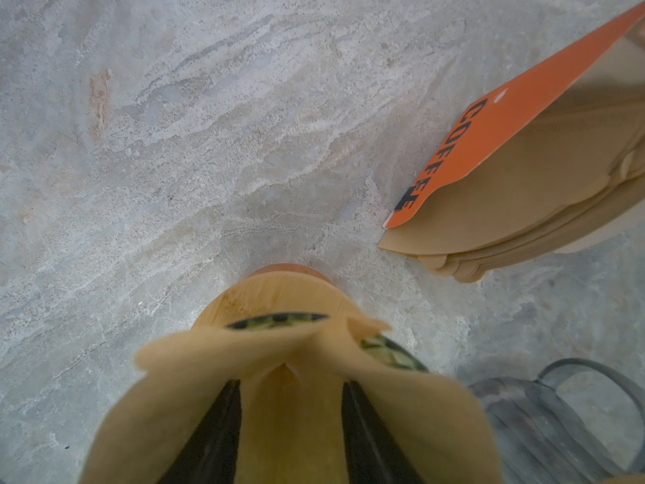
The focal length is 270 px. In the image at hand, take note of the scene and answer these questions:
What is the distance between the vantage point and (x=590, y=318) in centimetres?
24.0

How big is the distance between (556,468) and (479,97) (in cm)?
23.5

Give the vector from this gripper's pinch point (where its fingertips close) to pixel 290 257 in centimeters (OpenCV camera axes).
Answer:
(-1.6, -3.8, 13.0)

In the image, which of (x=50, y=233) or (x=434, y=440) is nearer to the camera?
(x=434, y=440)

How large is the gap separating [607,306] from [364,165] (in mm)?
216

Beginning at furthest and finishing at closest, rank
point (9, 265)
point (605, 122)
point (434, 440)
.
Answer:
point (9, 265) → point (605, 122) → point (434, 440)

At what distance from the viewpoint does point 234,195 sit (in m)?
0.22

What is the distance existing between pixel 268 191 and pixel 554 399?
0.25 metres

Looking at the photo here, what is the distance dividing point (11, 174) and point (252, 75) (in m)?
0.23

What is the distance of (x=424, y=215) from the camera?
0.687ft

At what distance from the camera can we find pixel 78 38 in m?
0.21

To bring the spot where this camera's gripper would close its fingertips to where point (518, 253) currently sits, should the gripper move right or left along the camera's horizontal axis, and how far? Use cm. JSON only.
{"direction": "right", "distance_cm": 12.6}

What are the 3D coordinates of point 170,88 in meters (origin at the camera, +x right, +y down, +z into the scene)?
(-0.130, -0.123, 0.217)

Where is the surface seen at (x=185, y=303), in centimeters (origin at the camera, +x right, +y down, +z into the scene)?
(-11.6, 4.8, 21.7)

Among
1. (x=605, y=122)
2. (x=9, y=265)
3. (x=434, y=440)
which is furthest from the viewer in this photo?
(x=9, y=265)

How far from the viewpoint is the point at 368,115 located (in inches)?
8.97

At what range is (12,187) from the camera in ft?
0.68

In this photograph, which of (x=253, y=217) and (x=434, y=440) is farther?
(x=253, y=217)

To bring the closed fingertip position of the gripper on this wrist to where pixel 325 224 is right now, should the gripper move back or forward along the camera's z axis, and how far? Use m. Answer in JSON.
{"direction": "forward", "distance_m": 0.132}

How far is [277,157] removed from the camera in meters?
0.22

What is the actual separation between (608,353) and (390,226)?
0.639ft

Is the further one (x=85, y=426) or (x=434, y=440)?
(x=85, y=426)

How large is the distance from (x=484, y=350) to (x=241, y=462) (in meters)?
0.20

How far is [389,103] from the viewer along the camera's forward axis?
22.9 cm

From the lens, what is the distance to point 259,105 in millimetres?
222

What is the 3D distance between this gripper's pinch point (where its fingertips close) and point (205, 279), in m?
0.15

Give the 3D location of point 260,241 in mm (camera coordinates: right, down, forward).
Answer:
(-53, -1, 222)
